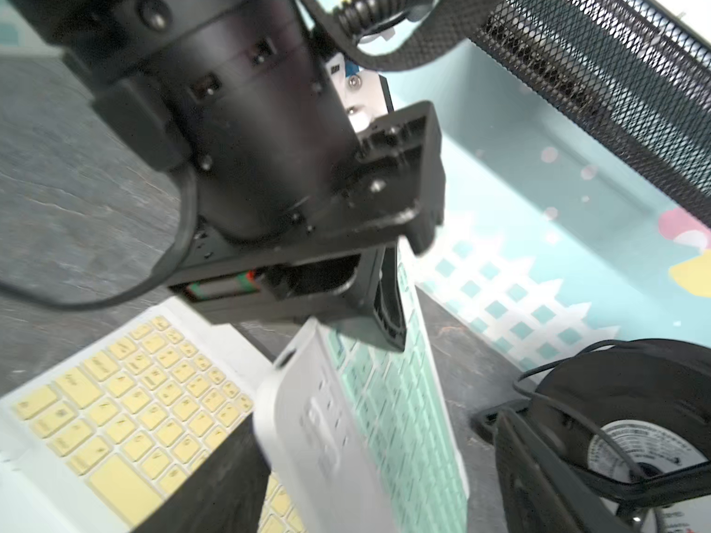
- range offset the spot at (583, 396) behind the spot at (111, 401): 7 cm
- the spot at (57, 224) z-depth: 34 cm
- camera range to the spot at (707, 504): 25 cm
